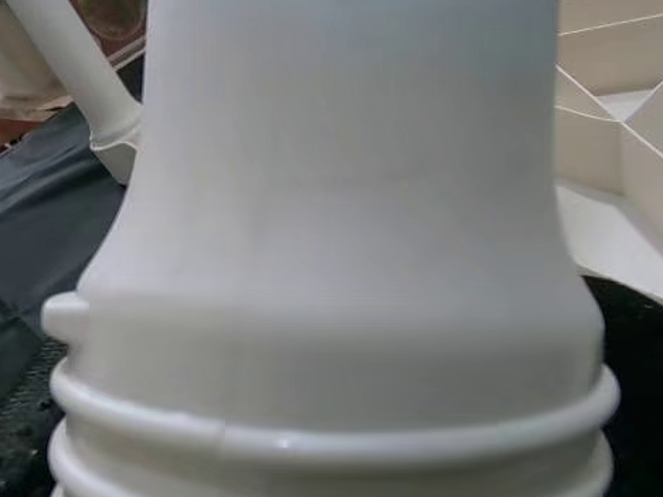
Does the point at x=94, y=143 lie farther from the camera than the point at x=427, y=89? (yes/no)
yes

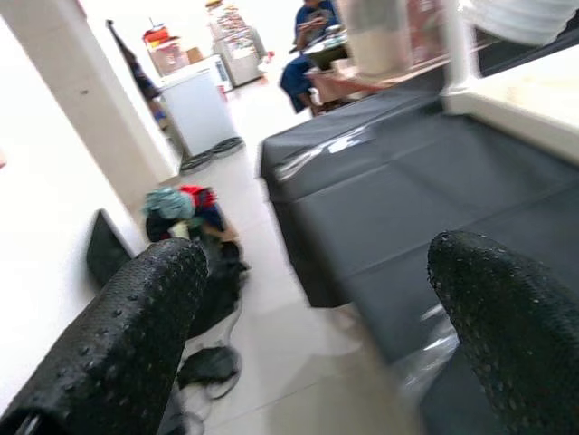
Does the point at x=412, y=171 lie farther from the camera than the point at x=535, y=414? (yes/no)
yes

